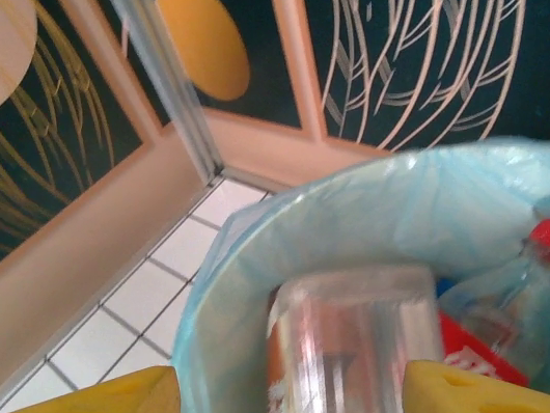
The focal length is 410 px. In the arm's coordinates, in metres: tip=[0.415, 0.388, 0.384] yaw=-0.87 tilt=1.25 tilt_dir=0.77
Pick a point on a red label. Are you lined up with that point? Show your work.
Red label: pixel (468, 353)
Going straight down, the gripper lands: below the image
Gap right in the image ≈ 0.068 m
Gap up in the image ≈ 0.059 m
Image right, in the arm's axes = (cos(yaw), sin(yaw)) = (cos(-0.87), sin(-0.87)) = (0.645, -0.764)
Image up, in the arm's axes = (-sin(yaw), cos(yaw)) = (0.764, 0.645)
Move = gap right × image right + gap up × image up = 0.068 × (0.645, -0.764) + 0.059 × (0.764, 0.645) = (0.089, -0.014) m
Goal = tip + move = (0.415, 0.388) + (0.089, -0.014) = (0.504, 0.374) m
Length of the move = √(0.089² + (-0.014)²) = 0.090 m
Lined up (within 0.02 m)? 0.090 ≥ 0.02, so no
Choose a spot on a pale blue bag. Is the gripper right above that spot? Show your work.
Pale blue bag: pixel (449, 209)
Going straight down, the gripper lands: below the image
Gap right in the image ≈ 0.083 m
Gap up in the image ≈ 0.145 m
Image right, in the arm's axes = (cos(yaw), sin(yaw)) = (cos(-0.87), sin(-0.87)) = (0.645, -0.764)
Image up, in the arm's axes = (-sin(yaw), cos(yaw)) = (0.764, 0.645)
Move = gap right × image right + gap up × image up = 0.083 × (0.645, -0.764) + 0.145 × (0.764, 0.645) = (0.164, 0.030) m
Goal = tip + move = (0.415, 0.388) + (0.164, 0.030) = (0.579, 0.418) m
Length of the move = √(0.164² + 0.030²) = 0.167 m
Lined up (within 0.02 m)? 0.167 ≥ 0.02, so no
